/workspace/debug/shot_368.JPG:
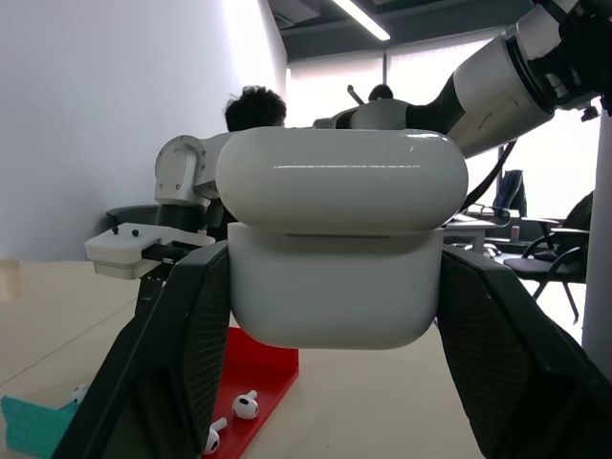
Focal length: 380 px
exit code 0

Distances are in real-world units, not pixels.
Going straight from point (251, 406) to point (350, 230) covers 10 inches.
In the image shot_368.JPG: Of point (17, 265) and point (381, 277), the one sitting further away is point (17, 265).
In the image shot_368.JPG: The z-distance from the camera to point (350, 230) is 3 inches.
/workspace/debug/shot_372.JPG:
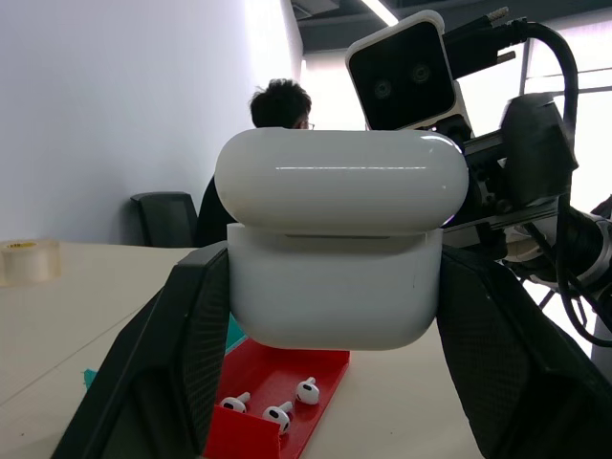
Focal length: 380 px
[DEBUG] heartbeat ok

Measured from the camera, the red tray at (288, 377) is 13 inches away.
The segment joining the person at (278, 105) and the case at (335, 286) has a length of 41 inches.
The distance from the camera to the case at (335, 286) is 3 inches.
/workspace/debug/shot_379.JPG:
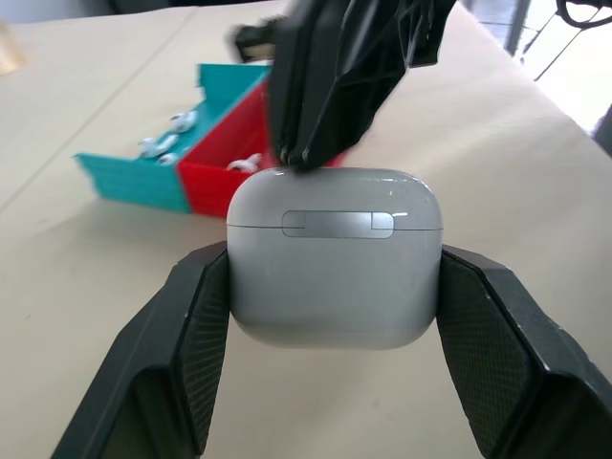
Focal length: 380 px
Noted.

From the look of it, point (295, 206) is 3 inches from the camera.
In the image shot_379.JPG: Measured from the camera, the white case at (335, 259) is 3 inches away.
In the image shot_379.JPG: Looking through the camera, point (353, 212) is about 3 inches away.
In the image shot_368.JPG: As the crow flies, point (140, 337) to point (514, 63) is 12 inches.
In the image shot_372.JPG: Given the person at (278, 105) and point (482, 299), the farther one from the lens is the person at (278, 105).
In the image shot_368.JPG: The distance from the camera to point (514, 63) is 10 inches.
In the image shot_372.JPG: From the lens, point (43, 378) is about 13 inches away.
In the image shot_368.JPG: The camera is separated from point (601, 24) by 9 inches.
